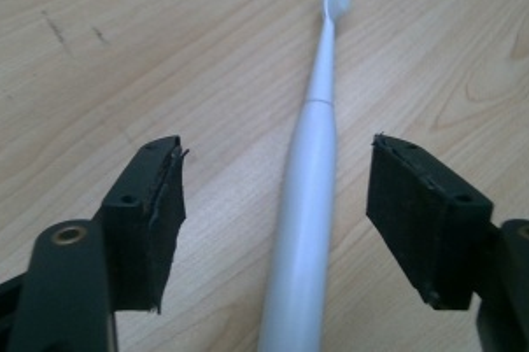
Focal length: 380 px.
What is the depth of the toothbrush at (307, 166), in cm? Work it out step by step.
Physical size: about 2.3 cm
Opposite edges: (287, 164), (335, 170)
Apparent size = sqrt((335 - 287)^2 + (170 - 164)^2) = 48 px
Depth = focal length * physical size / apparent size = 380 * 2.3 / 48 = 18.2 cm
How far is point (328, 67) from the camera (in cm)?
20.5
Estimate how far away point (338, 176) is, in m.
0.195
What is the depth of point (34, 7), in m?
0.239
